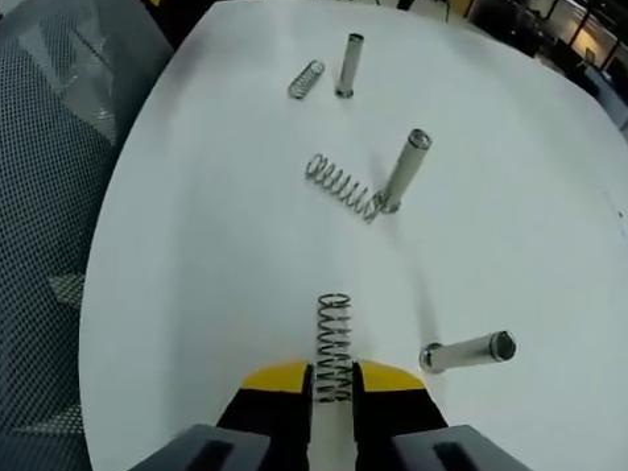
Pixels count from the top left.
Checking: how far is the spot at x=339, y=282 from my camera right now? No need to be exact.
5 inches
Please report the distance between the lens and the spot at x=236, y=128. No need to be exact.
7 inches
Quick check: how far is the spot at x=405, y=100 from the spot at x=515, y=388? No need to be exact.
10 inches
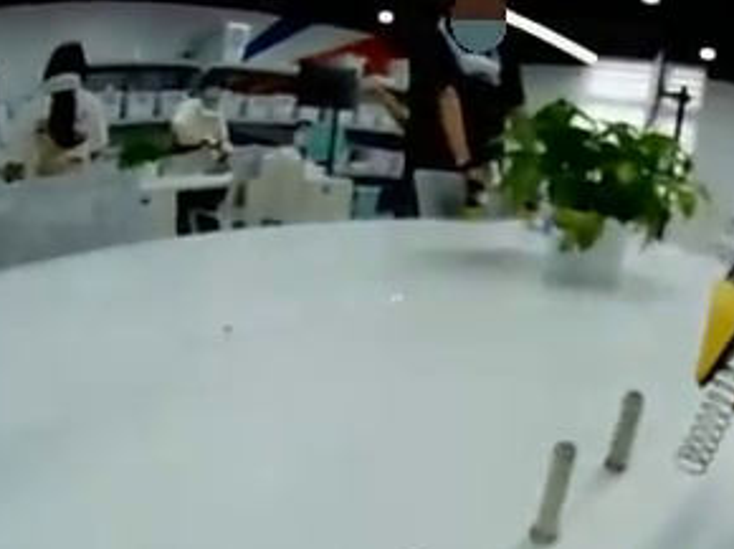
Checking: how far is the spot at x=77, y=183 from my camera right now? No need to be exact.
40 inches
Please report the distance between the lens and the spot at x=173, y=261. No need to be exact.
35 inches
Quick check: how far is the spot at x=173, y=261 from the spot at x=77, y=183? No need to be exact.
14 inches
